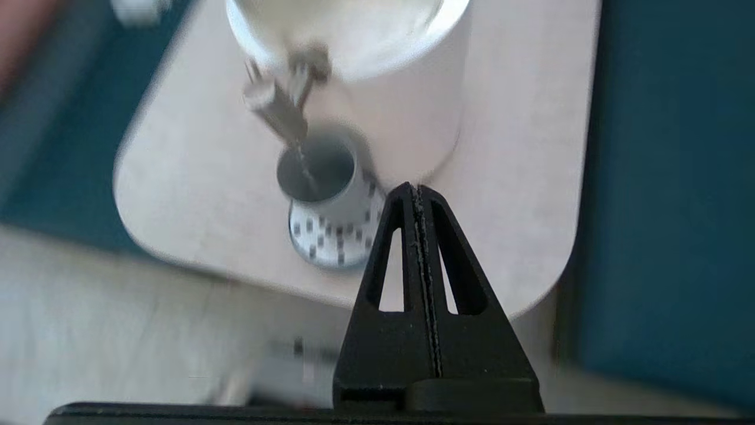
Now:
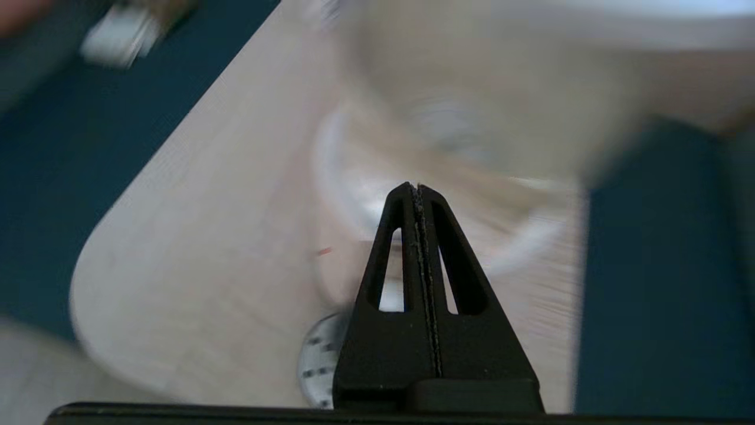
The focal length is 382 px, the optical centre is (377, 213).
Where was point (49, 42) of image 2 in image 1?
[90, 16]
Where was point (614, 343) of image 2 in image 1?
[678, 199]
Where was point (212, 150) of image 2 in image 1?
[207, 63]
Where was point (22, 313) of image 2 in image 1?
[120, 240]
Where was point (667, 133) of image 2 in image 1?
out of view
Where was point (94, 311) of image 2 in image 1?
[135, 210]
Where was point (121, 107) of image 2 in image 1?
[157, 60]
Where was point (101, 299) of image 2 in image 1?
[138, 201]
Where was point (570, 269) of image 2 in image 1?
[578, 104]
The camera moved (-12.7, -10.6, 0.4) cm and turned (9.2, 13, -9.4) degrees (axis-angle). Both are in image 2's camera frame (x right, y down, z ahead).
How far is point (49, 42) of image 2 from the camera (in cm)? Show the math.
Same point in image 1: (90, 16)
Lens distortion: small
Without the rotation = (90, 16) rotated by (-9.2, -13, 9.4) degrees = (0, 1)
Shift in x = 0 - 49 = -49 px
Pixels from centre = 0 - 377 = -377 px
Depth = (focal length · move right - pixels from centre · move ahead) / shift = (382 · (-12.7) - (-377) · 0.4) / (-49) = (-4851.4 - (-150.8)) / (-49) = -4700.6 / (-49) = 95.9 cm
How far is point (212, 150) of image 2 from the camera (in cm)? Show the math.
Same point in image 1: (207, 63)
Lens distortion: small
Without the rotation = (207, 63) rotated by (-9.2, -13, 9.4) degrees = (129, 81)
Shift in x = 129 - 212 = -83 px
Pixels from centre = 129 - 377 = -248 px
Depth = (focal length · move right - pixels from centre · move ahead) / shift = (382 · (-12.7) - (-248) · 0.4) / (-83) = (-4851.4 - (-99.2)) / (-83) = -4752.2 / (-83) = 57.3 cm
